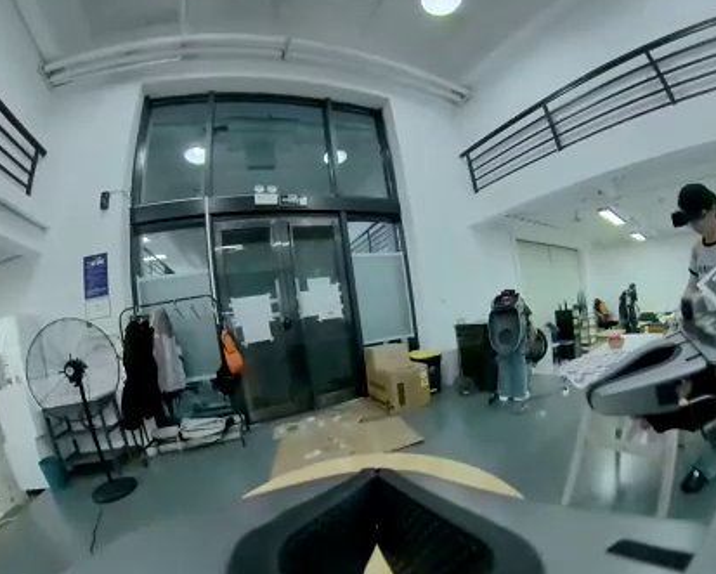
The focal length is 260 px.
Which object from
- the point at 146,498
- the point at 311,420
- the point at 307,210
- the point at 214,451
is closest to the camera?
the point at 146,498

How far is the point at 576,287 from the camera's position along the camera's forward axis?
5.561m

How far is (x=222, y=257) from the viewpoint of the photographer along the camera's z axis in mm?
2927

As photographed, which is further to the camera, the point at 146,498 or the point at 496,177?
the point at 496,177

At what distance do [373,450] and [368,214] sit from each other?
3.039 meters

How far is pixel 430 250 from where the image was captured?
3.687 metres

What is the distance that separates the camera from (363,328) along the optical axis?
347.5cm

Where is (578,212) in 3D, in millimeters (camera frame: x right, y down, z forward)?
(3496, -1371, 3487)

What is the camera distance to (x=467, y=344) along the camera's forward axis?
9.735 feet

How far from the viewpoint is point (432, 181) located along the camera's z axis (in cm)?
390.2

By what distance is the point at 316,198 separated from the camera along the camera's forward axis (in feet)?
11.227

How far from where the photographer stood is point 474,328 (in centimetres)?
291.7

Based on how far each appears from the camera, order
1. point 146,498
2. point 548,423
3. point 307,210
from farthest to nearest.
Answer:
point 307,210 > point 548,423 > point 146,498

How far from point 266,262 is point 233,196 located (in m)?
0.903

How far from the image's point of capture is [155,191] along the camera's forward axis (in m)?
2.809

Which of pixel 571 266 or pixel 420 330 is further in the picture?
pixel 571 266

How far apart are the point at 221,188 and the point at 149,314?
1.771 m

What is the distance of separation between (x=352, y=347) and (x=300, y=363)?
71.2 cm

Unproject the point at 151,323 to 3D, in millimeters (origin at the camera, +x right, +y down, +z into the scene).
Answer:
(-1981, 266, 2140)

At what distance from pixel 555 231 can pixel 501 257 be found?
2413 mm

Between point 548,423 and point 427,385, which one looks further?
point 427,385

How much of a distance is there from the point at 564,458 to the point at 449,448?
2.714 ft

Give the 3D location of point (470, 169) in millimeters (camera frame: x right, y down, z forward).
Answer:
(1834, -2028, 4112)
